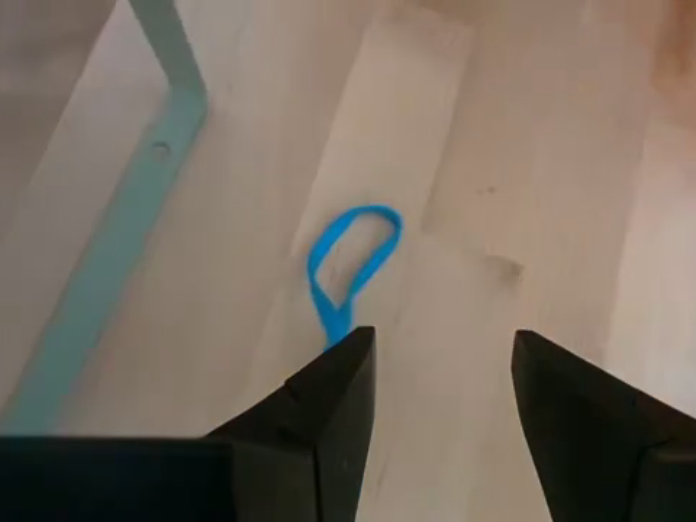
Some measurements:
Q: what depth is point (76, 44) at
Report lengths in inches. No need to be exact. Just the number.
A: 8
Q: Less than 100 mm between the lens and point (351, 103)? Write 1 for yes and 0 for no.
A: 0
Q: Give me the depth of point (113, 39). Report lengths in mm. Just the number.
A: 201
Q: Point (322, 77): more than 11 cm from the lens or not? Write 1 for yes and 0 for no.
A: 1
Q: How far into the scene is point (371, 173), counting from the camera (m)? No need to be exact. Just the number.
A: 0.20
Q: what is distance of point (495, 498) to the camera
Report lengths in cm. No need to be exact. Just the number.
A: 18
